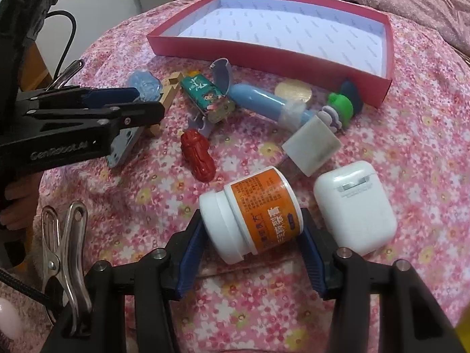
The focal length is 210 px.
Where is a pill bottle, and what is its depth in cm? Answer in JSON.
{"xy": [255, 214], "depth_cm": 8.8}
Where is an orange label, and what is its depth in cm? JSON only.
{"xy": [263, 197], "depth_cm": 9.1}
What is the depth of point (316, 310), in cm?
8.8
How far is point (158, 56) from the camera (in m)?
0.237
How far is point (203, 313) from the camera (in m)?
0.091
